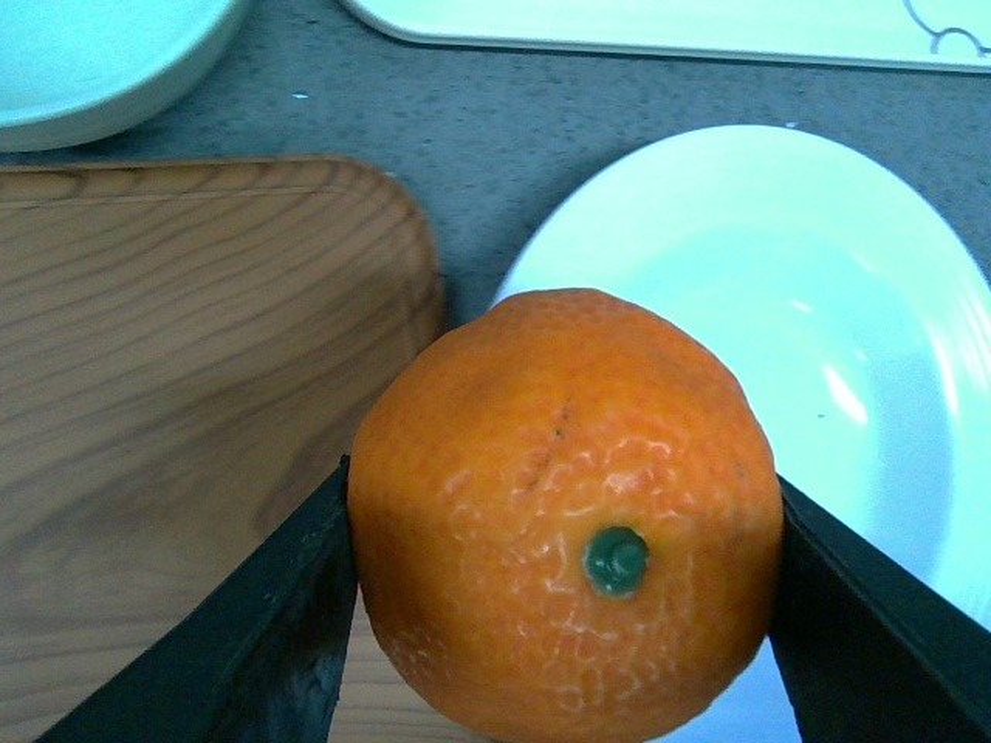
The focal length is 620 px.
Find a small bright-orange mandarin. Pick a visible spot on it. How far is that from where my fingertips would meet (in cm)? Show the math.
Where the fingertips would meet: pixel (557, 493), depth ≈ 10.2 cm
Small bright-orange mandarin: pixel (565, 497), depth ≈ 7.4 cm
Ahead = object depth - fingertip depth = 7.4 - 10.2 = -2.8 cm
Right of the fingertips ≈ -0.2 cm
Down from the fingertips ≈ -0.4 cm
Distance = √(ahead² + right² + down²) = √((-2.8)² + (-0.2)² + (-0.4)²) = 2.8 cm
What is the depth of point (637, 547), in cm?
7.5
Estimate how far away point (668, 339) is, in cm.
9.0
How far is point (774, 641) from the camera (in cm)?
9.2
